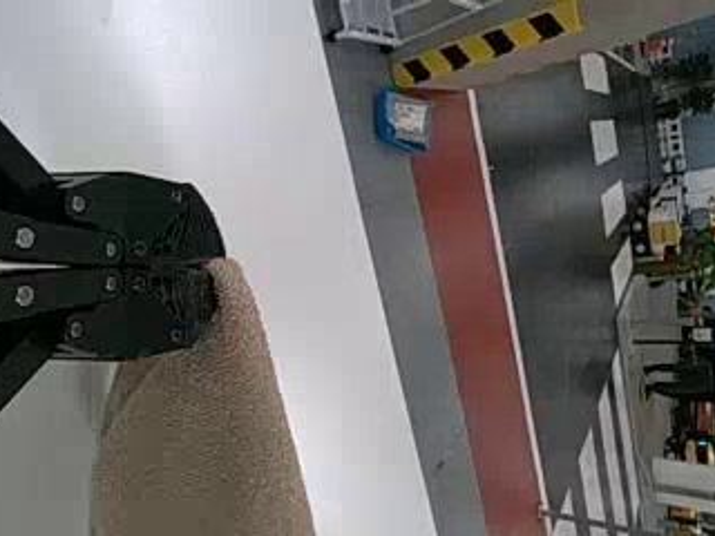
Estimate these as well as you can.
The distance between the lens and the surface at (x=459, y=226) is 2604mm.
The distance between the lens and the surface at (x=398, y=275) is 2080mm.
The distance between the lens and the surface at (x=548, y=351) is 3712mm.
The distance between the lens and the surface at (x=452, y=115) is 2655mm.
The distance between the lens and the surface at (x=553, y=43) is 1942mm.
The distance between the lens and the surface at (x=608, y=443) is 5046mm.
